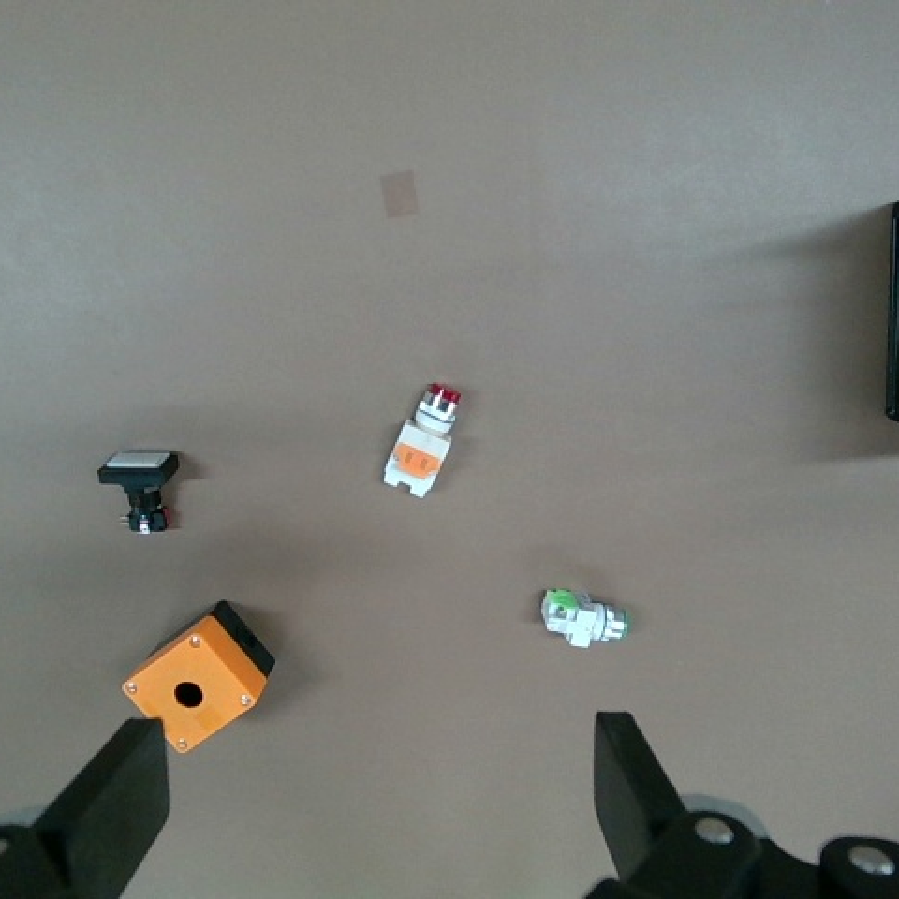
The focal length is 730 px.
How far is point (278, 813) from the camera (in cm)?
63.7
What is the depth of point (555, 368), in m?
0.544
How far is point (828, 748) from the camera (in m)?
0.610
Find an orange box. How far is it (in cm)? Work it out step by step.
Pixel: (203, 678)
Endpoints: (171, 639), (233, 719)
Size in pixels = √((233 - 171)² + (719 - 639)²) = 101 px
True size ≈ 7.4 cm
Distance from the camera = focal length · true size / size in pixels = 730 · 7.4 / 101 = 53.5 cm
